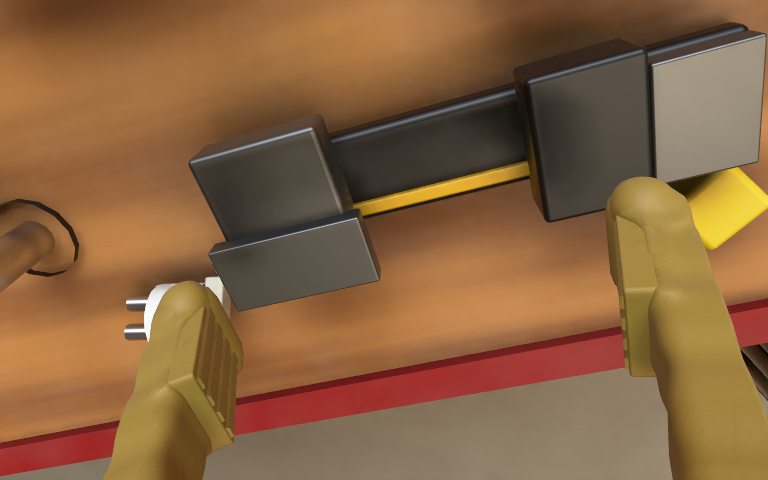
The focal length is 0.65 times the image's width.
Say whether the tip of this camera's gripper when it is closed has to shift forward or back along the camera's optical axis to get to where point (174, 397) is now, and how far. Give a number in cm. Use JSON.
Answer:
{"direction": "back", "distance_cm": 3.2}

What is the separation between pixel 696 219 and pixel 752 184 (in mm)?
20

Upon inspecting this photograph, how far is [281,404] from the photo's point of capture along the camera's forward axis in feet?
0.82

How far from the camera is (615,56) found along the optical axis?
13.9 cm

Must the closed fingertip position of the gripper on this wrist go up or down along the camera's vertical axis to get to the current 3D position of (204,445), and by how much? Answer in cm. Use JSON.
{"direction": "down", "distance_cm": 3.4}

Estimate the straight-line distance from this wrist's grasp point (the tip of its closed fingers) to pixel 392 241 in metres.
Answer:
0.07

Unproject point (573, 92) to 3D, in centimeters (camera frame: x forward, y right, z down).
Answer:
(14.4, 5.4, -4.2)

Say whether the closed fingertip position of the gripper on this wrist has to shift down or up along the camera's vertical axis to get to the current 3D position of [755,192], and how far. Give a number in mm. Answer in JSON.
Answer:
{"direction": "up", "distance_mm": 26}

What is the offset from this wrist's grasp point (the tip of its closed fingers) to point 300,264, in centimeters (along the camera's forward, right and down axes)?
(3.8, -3.5, -0.1)

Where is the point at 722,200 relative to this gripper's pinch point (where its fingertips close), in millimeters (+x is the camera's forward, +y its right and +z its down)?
(38, 110, -23)

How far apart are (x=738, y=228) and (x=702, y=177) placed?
0.02 metres

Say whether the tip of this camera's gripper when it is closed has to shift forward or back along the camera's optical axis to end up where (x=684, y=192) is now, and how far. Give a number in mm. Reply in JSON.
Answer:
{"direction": "forward", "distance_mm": 40}

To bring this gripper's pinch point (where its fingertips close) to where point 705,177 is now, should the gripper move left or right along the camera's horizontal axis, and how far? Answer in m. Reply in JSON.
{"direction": "right", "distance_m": 0.103}

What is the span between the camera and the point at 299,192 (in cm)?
16.7

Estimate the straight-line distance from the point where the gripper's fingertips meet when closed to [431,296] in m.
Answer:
0.09

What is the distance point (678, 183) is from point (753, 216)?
2.6 cm

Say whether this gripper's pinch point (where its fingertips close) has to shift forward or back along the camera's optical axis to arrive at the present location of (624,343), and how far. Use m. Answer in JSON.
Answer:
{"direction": "back", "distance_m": 0.039}

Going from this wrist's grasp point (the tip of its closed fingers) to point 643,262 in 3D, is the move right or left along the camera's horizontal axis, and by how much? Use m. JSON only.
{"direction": "right", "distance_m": 0.043}

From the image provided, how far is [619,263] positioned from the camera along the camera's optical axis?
100 millimetres

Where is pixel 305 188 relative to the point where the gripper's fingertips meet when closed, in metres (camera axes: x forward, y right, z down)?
(0.031, -0.032, -0.027)
